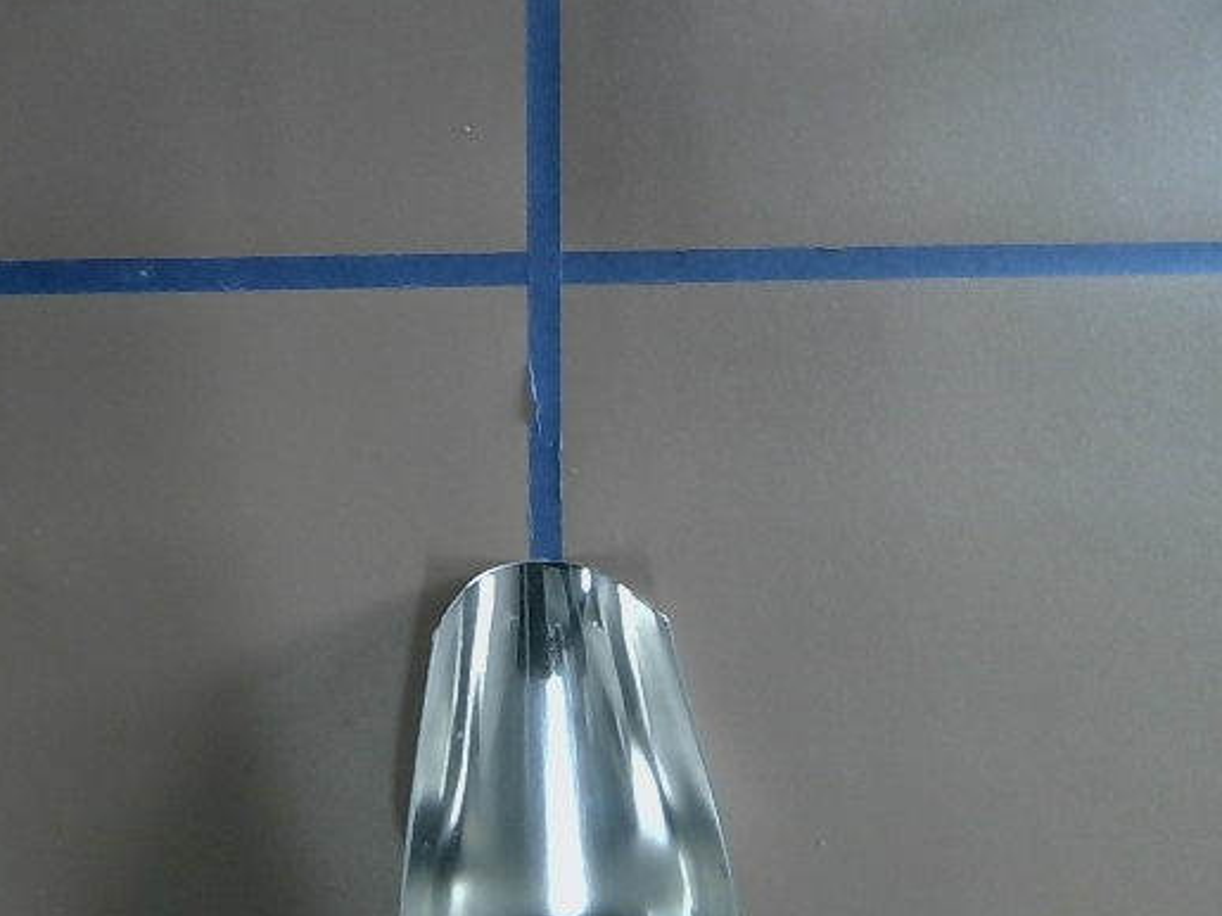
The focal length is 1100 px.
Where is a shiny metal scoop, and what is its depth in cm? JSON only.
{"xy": [565, 848], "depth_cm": 32.2}
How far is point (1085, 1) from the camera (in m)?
0.34
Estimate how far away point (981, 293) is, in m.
0.34
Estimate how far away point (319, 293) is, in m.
0.33
